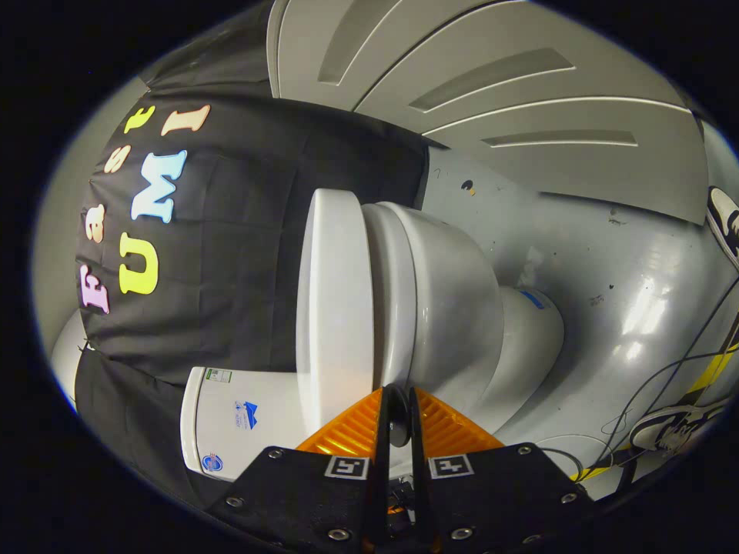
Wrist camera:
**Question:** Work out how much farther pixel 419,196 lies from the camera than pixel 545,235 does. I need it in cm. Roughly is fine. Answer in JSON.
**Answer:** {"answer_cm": 63}

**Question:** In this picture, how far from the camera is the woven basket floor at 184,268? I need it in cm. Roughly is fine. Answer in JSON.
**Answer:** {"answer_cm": null}

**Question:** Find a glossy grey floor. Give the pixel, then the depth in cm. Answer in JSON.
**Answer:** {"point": [619, 261], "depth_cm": 27}

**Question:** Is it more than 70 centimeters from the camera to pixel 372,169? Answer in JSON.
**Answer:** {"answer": true}

